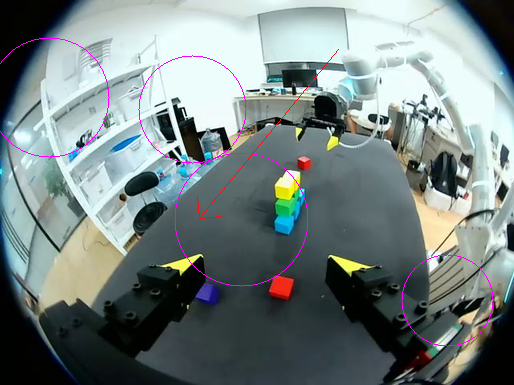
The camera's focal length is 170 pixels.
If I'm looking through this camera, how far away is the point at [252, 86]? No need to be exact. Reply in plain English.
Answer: The distance between the lens and the point at [252, 86] is 2.9 meters.
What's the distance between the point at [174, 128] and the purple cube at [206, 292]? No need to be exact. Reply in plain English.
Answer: The actual distance between the point at [174, 128] and the purple cube at [206, 292] is close to 1.7 meters.
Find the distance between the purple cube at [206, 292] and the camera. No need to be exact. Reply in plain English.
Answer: In camera coordinates, the purple cube at [206, 292] has a depth of 0.2 meters.
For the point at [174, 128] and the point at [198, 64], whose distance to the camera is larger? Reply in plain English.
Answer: Comparing the point at [174, 128] with the point at [198, 64], the object at greater depth is the point at [198, 64].
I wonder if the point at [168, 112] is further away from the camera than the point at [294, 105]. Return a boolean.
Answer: false
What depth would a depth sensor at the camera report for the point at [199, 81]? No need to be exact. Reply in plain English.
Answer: The z-distance from the camera to the point at [199, 81] is 2.0 meters.
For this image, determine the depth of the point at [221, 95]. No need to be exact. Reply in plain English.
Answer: The camera sees the point at [221, 95] at a depth of 2.4 meters.
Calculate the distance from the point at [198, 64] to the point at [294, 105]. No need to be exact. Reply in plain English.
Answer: Going straight from the point at [198, 64] to the point at [294, 105] covers 2.0 meters.
